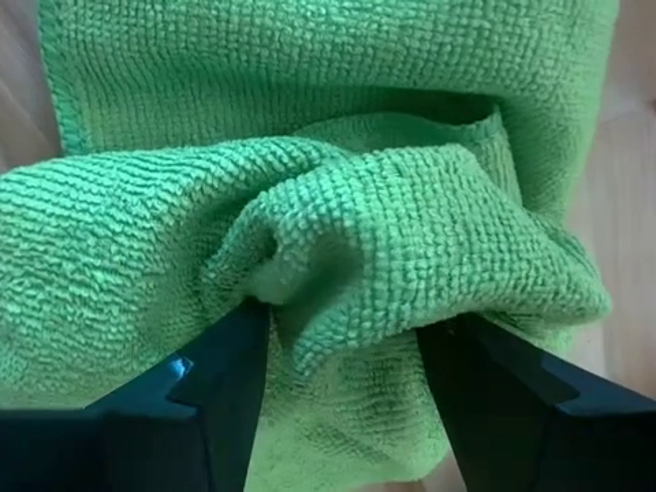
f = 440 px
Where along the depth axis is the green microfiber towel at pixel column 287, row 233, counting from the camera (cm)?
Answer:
approximately 8.0 centimeters
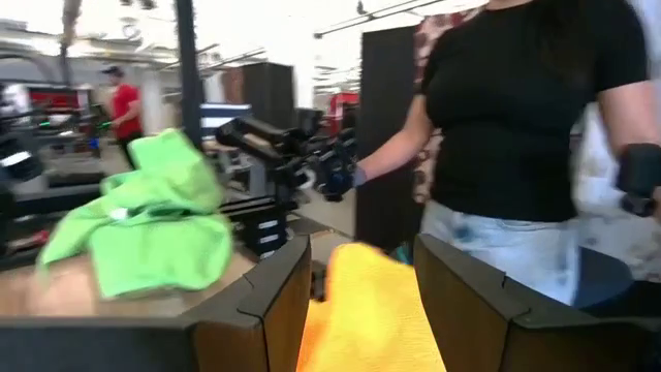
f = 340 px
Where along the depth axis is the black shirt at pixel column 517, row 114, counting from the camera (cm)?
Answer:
approximately 60.2 centimeters
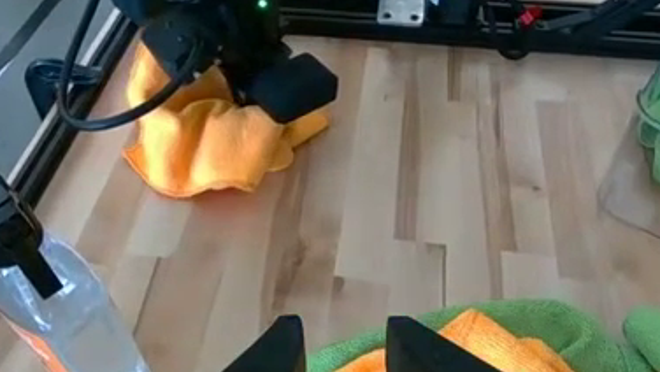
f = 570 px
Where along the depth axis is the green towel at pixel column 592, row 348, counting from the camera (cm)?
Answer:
approximately 36.9 centimeters
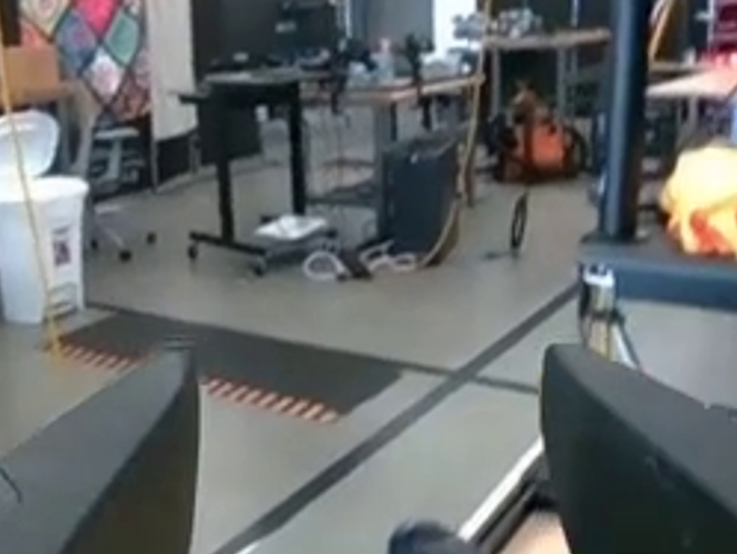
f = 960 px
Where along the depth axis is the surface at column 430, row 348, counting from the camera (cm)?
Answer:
approximately 381.7 centimeters
